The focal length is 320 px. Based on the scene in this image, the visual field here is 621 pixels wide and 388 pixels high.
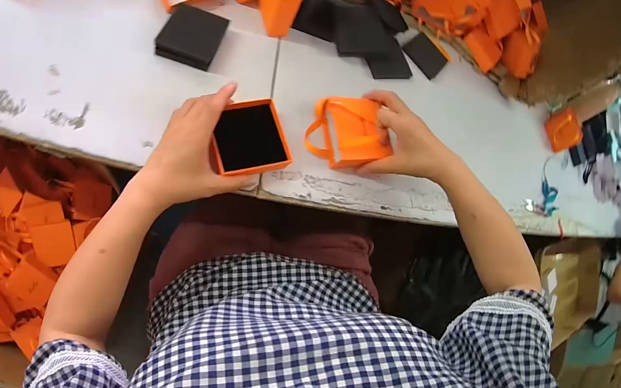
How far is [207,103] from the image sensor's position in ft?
1.08

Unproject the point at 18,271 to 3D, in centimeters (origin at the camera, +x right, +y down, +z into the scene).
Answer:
(-53.8, 18.2, 41.6)

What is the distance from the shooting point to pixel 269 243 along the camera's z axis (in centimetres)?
51.4

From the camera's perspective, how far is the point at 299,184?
1.382 feet

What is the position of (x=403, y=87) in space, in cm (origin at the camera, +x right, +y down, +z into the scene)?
(17.2, -18.0, 53.6)

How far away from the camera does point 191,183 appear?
0.33m

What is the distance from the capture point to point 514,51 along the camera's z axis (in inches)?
23.69

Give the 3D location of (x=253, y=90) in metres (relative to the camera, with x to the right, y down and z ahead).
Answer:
(-0.077, -0.144, 0.427)

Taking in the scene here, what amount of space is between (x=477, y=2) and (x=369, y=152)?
0.49m

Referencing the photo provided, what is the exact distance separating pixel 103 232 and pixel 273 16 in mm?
367

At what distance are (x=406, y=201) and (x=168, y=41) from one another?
413mm

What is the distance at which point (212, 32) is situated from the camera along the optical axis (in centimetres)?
38.6

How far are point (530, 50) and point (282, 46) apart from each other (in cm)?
59.7

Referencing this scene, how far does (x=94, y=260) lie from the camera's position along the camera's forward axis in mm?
271

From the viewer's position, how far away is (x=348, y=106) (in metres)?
0.43

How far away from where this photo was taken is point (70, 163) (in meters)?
0.68
